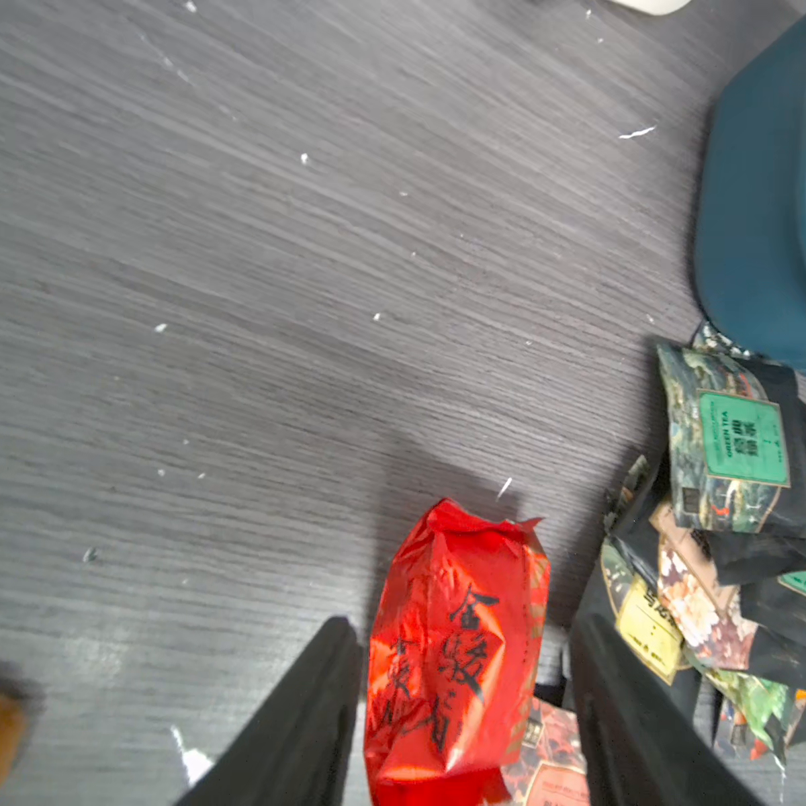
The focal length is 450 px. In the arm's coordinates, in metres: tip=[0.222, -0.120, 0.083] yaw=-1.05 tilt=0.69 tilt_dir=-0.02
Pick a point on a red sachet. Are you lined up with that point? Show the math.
Red sachet: pixel (456, 636)
Where the gripper would land if lowered vertically: (388, 575)
Offset right in the image: about 0.019 m
Offset up in the image: about -0.015 m
Image right, in the arm's axes = (cos(yaw), sin(yaw)) = (cos(-1.05), sin(-1.05)) = (0.498, -0.867)
Image up, in the arm's axes = (-sin(yaw), cos(yaw)) = (0.867, 0.498)
Move = offset right * image right + offset up * image up = 0.019 * (0.498, -0.867) + (-0.015) * (0.867, 0.498) = (-0.004, -0.024) m
New position = tip + move = (0.222, -0.120) + (-0.004, -0.024) = (0.218, -0.144) m
Length of the move = sqrt((-0.004)^2 + (-0.024)^2) = 0.024 m
Lined up (within 0.02 m)? 0.024 >= 0.02, so no
